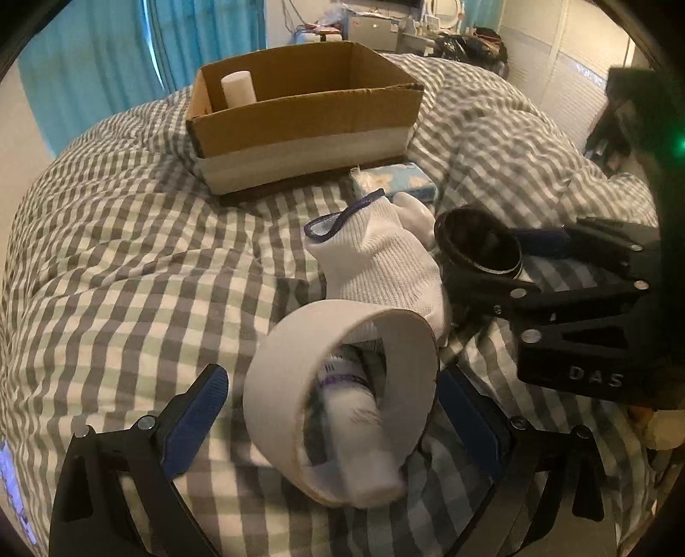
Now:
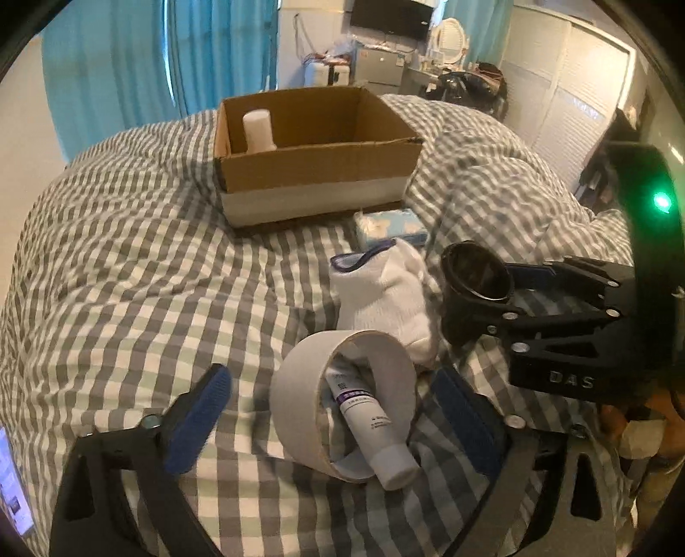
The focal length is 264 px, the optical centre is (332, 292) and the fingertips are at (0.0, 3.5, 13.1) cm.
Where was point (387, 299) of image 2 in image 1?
[377, 269]
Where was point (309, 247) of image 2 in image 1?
[301, 209]
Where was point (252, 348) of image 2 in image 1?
[231, 331]
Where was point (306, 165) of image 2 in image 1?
[290, 117]
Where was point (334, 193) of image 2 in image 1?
[326, 148]
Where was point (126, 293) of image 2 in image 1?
[94, 279]
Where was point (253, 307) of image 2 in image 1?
[232, 281]
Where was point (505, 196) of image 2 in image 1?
[519, 147]
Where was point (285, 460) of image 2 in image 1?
[268, 467]
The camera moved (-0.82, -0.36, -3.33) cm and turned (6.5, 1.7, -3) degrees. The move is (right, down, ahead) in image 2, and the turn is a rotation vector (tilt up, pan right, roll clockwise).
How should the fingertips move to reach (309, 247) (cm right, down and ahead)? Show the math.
Same point in image 1: (301, 209)
Lens distortion: too large to triangulate
Depth ≈ 27.4 cm
Right of the camera ≈ -2.3 cm
Down from the camera ≈ -4.8 cm
From the fingertips = (right, down, depth) − fingertips = (-2.3, -4.8, 27.4) − (0.0, 3.5, 13.1) = (-2.3, -8.3, 14.3) cm
Between the fingers? no
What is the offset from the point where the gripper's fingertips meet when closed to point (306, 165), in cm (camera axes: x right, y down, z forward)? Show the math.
Same point in image 1: (290, 117)
Lens distortion: too large to triangulate
Depth ≈ 22.7 cm
Right of the camera ≈ -2.4 cm
Down from the camera ≈ -12.0 cm
From the fingertips = (right, down, depth) − fingertips = (-2.4, -12.0, 22.7) − (0.0, 3.5, 13.1) = (-2.4, -15.5, 9.6) cm
Between the fingers? no
